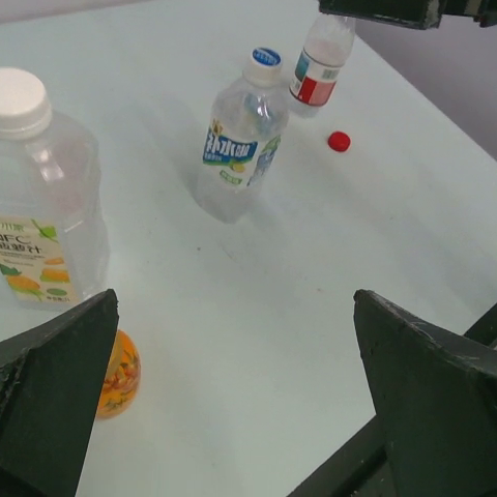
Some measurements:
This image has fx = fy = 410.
### Should the photographer's focus distance for the large bottle at <27, 170> be set farther or nearer compared with that for the red cap at <338, 140>?
nearer

### Suppose a depth sensor read the red cap at <338, 140> as exactly as far away as the small bottle at <251, 111>, and the reading for the small bottle at <251, 111> was accurate. Was the reading for the red cap at <338, 140> too high or too low?
too low

### If a photographer sorted just the small bottle at <251, 111> and the large bottle at <27, 170> into near and far layers, would the large bottle at <27, 170> go in the background or the foreground?
the foreground

### From the camera's view, which side of the red cap at <338, 140> faces away from the small bottle at <251, 111>, left or right, so a sideways reach there won't hit the small bottle at <251, 111>?
right

### In an upside-down mirrored copy of this picture, flipped only top to bottom, which half holds the large bottle at <27, 170>: left or right?
left

### Supposing the image were spun a quarter turn twice, would the label at <315, 78> lie to the left or right of the large bottle at <27, 170>?
left

